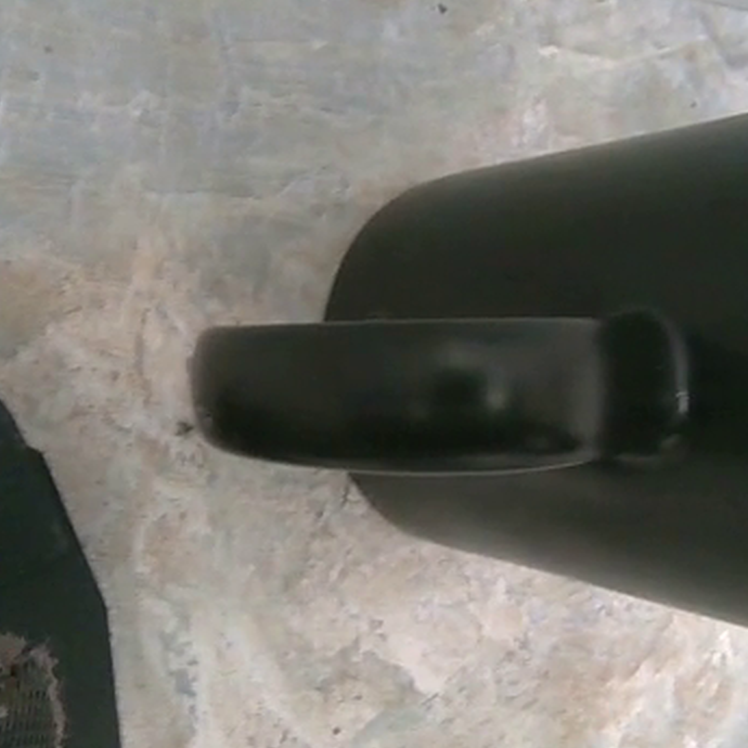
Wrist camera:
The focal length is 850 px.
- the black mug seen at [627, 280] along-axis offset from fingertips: 3.5 cm
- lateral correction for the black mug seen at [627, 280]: Right: 2.1 cm
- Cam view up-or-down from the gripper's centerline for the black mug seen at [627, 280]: Up
